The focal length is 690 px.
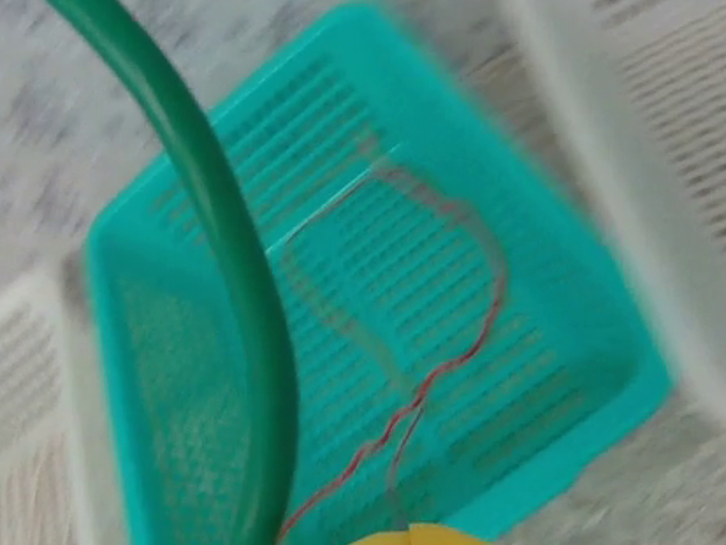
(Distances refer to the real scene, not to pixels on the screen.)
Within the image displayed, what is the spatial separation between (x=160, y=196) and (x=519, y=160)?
284mm

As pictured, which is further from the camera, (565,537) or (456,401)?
(456,401)

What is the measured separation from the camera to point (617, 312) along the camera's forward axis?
0.261 metres

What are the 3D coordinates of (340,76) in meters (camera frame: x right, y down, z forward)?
(-0.015, -0.136, 0.484)

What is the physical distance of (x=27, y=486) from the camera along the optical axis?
560 mm

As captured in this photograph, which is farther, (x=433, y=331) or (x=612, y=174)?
(x=433, y=331)

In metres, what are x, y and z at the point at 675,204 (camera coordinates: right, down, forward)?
(0.172, -0.037, 0.369)

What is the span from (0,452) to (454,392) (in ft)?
1.352

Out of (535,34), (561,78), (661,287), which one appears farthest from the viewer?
(535,34)

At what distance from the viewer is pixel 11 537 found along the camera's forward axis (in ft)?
1.773

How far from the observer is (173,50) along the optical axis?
48.2 centimetres

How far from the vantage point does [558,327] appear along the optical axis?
1.228 feet

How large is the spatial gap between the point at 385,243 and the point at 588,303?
198 mm

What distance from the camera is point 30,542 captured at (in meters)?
0.525

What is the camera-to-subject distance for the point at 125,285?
1.550ft

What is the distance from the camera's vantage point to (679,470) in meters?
0.312

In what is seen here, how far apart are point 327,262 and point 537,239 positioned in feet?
0.679

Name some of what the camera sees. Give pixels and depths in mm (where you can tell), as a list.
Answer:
- teal basket [120, 408]: 385 mm
- green cable [215, 215]
